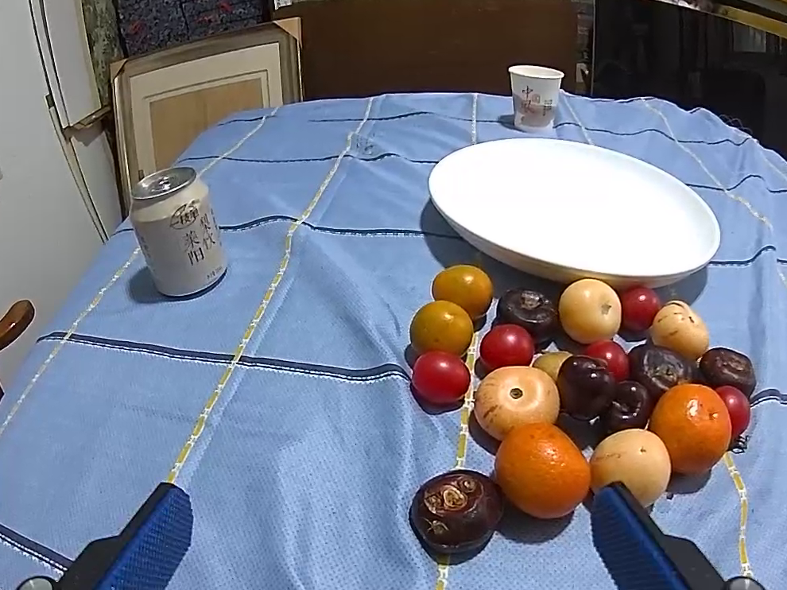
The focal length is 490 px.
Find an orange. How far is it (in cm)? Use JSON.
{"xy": [540, 468], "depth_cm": 19.7}
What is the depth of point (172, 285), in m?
0.351
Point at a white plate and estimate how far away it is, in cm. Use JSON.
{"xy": [558, 210], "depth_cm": 41.1}
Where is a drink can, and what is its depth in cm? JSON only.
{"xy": [174, 221], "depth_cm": 31.7}
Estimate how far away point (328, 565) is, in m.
0.205
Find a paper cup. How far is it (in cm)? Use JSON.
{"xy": [536, 84], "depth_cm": 53.2}
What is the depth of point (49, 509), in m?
0.223
